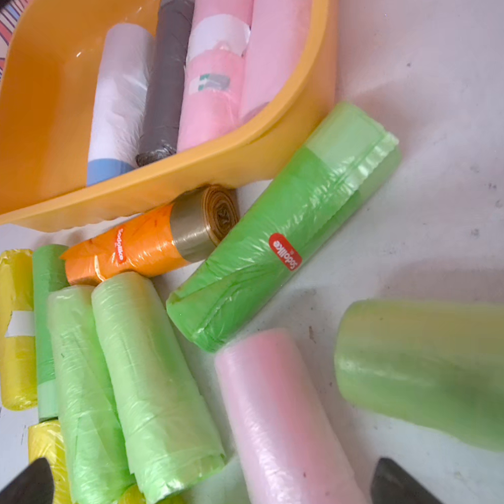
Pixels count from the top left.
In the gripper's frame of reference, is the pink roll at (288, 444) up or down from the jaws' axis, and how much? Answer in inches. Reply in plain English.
The up/down move of the end effector in its own frame that lines it up with the pink roll at (288, 444) is 1.8 in down.
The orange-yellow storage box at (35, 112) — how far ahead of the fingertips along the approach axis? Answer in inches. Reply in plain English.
Along the gripper's pointing direction, the orange-yellow storage box at (35, 112) lies ahead of the fingertips by 14.9 in.
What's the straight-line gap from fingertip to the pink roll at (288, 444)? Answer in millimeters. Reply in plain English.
The distance separating the pink roll at (288, 444) from the fingertips is 74 mm.
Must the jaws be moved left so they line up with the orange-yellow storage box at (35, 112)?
yes
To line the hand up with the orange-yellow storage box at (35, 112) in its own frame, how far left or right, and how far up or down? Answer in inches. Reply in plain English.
The in-plane displacement from the gripper axis to the orange-yellow storage box at (35, 112) amounts to 8.3 in left and 3.0 in up.
